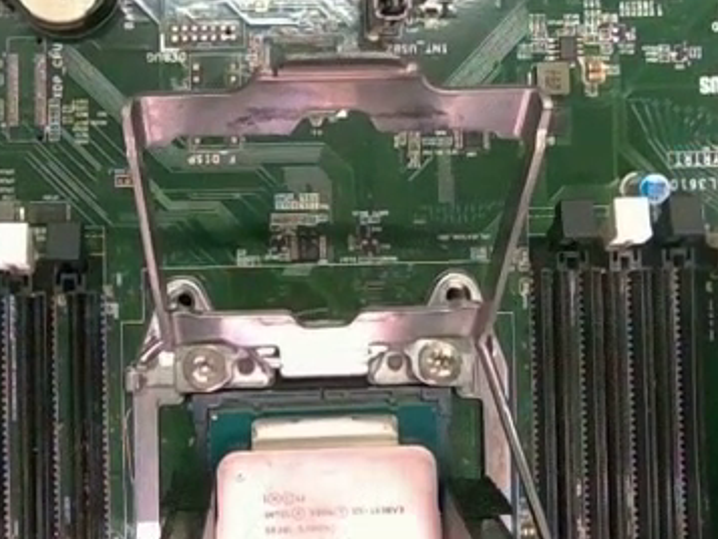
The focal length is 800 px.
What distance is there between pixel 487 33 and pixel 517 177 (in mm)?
31

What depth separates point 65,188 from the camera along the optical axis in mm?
159

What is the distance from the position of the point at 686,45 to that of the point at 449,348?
82 mm

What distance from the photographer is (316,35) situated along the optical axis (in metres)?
0.163

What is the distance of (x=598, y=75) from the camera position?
6.66 inches

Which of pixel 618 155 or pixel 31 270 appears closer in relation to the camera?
pixel 31 270

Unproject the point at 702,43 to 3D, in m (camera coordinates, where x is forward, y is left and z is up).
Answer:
(0.172, -0.073, 0.048)

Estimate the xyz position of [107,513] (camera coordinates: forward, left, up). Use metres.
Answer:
(0.162, 0.051, -0.050)

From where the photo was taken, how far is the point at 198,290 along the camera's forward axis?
162mm

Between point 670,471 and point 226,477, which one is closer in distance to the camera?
point 226,477

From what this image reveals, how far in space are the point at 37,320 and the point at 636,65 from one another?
0.135m

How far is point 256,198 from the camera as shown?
163 millimetres

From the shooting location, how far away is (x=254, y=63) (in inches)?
6.37

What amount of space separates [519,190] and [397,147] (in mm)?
27

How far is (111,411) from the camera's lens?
161mm

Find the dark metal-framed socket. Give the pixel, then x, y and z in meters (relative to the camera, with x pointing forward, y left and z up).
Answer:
(310,361), at (0.160, 0.010, -0.018)

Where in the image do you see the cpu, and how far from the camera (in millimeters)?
(330, 535), 151 millimeters

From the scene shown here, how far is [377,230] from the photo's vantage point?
0.545ft
